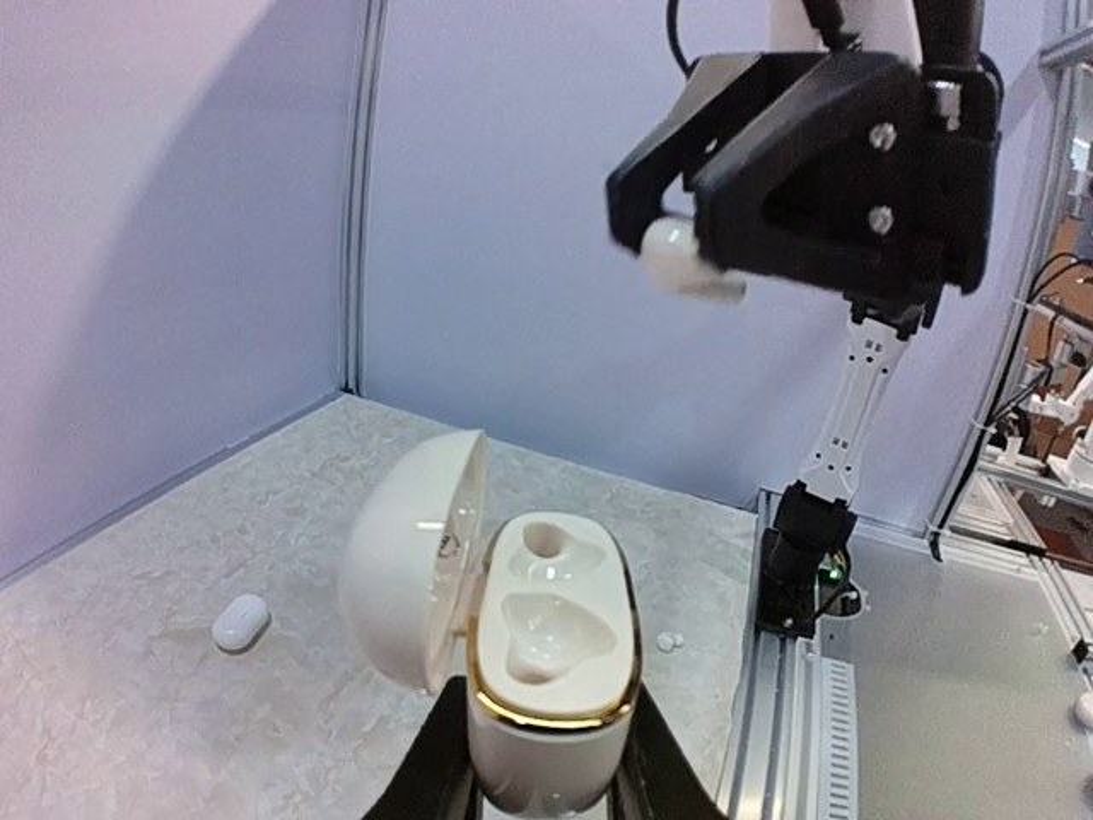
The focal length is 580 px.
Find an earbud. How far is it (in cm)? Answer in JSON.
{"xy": [680, 253], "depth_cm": 10.5}
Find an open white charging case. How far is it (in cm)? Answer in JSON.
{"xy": [550, 646], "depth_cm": 7.1}
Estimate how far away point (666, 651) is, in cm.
52.8
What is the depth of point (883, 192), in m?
0.119
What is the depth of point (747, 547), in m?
0.705
